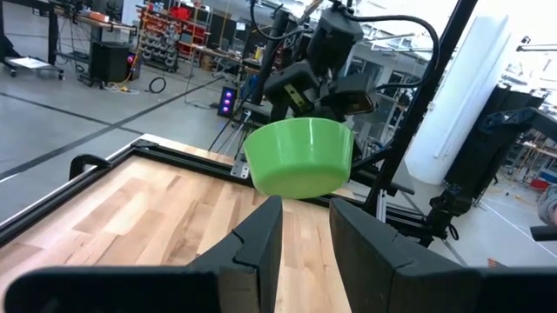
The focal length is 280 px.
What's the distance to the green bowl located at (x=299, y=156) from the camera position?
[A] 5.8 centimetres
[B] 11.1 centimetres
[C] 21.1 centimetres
[C]
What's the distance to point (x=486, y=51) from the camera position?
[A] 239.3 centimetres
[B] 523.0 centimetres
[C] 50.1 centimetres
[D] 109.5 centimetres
[A]
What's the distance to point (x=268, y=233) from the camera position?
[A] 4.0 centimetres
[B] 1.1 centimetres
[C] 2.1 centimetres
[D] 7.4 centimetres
[D]
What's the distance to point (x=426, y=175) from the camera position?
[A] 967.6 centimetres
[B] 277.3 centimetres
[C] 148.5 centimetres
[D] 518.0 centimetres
[B]
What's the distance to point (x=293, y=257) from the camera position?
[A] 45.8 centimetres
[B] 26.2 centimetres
[A]
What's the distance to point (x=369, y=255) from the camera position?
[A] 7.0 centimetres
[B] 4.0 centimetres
[A]
